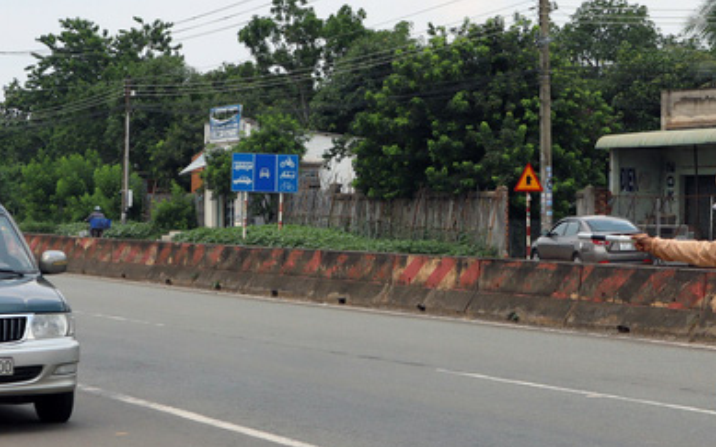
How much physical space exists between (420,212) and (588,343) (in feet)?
86.9

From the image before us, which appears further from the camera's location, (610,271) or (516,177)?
(516,177)

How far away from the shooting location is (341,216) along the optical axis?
47.5 m

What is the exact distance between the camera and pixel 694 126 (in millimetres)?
41812

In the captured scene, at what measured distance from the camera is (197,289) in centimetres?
2898

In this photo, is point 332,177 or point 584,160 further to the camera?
point 332,177

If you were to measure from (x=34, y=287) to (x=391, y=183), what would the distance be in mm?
34712

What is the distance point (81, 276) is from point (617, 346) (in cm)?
1944

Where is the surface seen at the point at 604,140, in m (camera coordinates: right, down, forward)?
(7.51, -2.52, 43.49)

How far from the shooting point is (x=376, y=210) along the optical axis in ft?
151

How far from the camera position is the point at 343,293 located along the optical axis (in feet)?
80.8

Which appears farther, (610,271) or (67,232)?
(67,232)

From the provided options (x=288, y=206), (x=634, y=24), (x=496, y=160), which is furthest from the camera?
(x=634, y=24)

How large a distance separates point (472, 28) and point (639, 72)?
49.2ft

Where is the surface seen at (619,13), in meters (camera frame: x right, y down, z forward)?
(13.33, -10.72, 73.23)

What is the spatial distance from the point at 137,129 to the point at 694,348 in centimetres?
6253

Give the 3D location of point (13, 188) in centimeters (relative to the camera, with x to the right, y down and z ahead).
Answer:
(-1929, -200, 7697)

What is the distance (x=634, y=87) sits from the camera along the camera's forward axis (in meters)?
58.6

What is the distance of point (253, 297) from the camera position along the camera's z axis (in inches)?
1051

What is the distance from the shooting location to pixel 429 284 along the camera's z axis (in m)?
22.7

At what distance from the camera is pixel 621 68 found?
59.6m

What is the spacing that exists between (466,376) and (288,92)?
62.9 metres

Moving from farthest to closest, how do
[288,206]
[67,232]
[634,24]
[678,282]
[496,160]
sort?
[634,24] > [67,232] > [288,206] > [496,160] > [678,282]
